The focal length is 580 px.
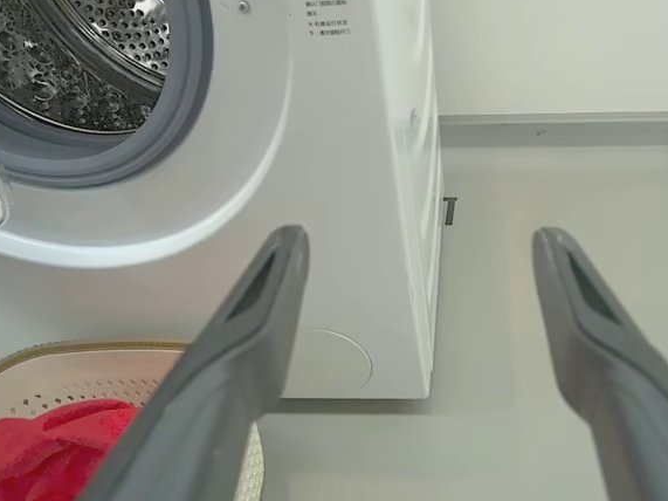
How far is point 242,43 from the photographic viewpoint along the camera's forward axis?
389mm

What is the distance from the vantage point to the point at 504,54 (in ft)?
2.872

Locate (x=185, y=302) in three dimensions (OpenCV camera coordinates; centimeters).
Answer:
(-13.1, 4.5, 53.7)

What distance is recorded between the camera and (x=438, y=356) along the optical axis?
0.652 m

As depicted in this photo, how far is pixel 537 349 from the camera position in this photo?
0.634 m

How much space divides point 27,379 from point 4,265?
11.0 centimetres

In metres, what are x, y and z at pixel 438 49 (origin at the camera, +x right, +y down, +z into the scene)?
(0.168, -0.325, 0.896)

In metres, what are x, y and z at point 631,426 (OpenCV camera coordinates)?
(0.034, 0.020, 0.065)

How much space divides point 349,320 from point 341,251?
0.259ft

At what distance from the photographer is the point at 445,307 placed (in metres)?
0.709

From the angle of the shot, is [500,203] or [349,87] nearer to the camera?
[349,87]

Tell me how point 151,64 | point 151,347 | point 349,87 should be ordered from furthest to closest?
point 151,64
point 151,347
point 349,87

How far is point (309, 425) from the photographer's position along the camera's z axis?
0.607 meters

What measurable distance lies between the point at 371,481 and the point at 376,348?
122 mm

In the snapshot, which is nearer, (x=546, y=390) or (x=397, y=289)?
(x=397, y=289)

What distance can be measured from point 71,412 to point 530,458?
1.285 ft

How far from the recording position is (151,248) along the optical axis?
514 mm

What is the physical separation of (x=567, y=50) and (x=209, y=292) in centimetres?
67.0

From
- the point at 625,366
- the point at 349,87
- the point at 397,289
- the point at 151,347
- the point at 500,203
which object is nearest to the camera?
the point at 625,366

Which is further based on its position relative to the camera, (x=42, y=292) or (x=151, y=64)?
(x=151, y=64)

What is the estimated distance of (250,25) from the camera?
380mm

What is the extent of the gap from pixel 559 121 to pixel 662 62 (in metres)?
0.183

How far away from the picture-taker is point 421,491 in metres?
0.534
